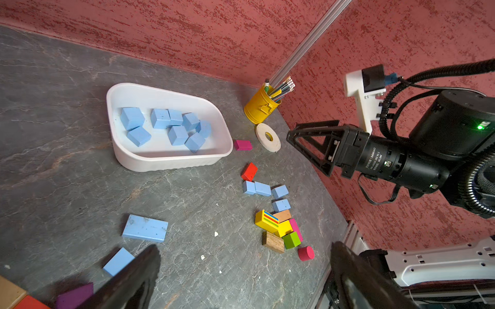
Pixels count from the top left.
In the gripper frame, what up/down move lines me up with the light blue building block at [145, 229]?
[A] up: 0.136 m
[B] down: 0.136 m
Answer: [B] down: 0.136 m
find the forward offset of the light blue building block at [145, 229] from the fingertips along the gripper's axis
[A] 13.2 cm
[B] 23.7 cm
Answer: [A] 13.2 cm
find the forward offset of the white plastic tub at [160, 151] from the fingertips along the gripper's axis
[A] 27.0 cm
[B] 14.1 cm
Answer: [A] 27.0 cm
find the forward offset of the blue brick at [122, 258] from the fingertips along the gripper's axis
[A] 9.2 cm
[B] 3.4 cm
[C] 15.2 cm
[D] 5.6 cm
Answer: [A] 9.2 cm
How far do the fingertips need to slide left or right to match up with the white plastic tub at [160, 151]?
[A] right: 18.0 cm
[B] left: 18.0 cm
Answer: [B] left: 18.0 cm
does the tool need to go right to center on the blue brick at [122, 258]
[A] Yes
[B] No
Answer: [B] No
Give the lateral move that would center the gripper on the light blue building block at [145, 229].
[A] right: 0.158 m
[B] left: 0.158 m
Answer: [B] left: 0.158 m
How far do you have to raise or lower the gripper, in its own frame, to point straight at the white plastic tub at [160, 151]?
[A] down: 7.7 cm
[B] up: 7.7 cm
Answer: [A] down: 7.7 cm
